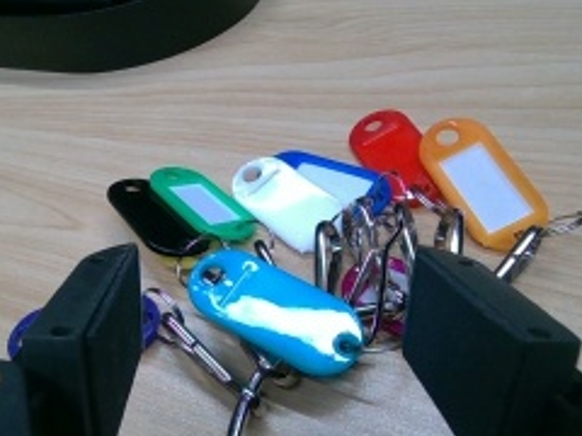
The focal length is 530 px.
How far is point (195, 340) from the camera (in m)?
0.144
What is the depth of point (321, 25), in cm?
25.8
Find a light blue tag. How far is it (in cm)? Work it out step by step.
Position in the image: (277, 313)
Opposite edges: (195, 269), (358, 355)
Span in the image = sqrt((358 - 195)^2 + (355 - 269)^2) = 184 px
Real span: about 4.7 cm
Depth = focal length * real span / span in the image = 530 * 4.7 / 184 = 13.5 cm
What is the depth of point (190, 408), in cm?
13.7
